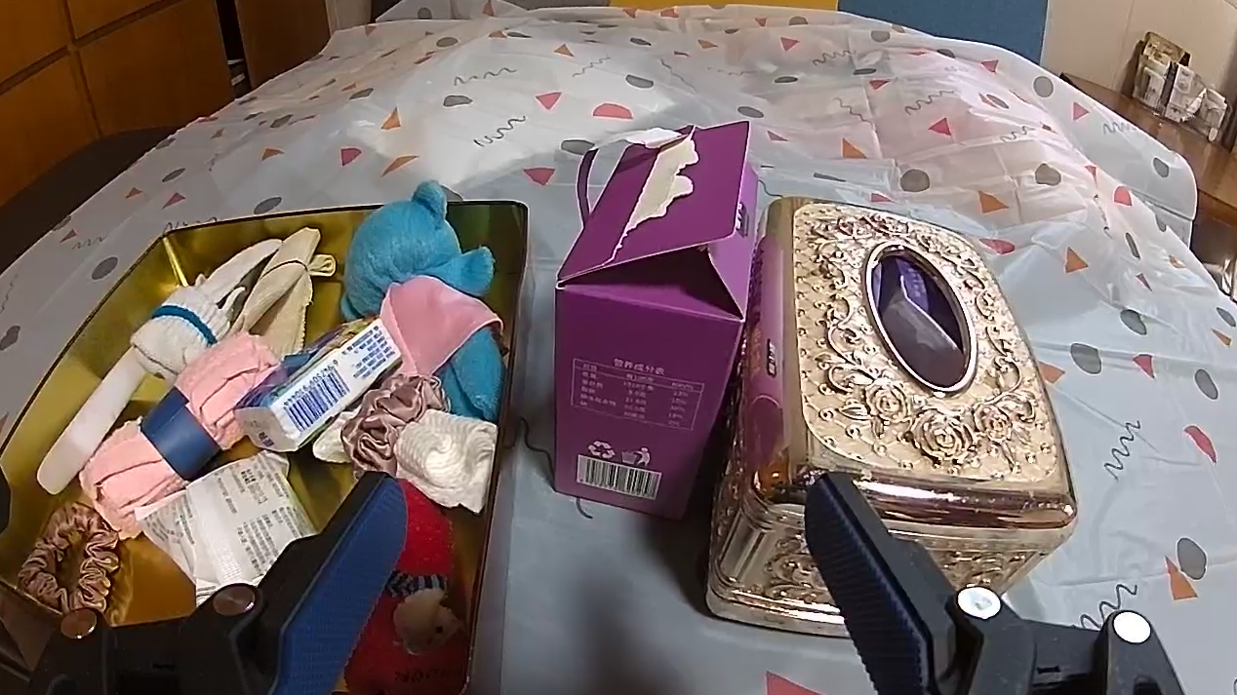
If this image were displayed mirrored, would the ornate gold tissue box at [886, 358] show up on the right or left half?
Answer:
left
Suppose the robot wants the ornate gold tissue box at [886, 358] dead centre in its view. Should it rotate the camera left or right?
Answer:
right
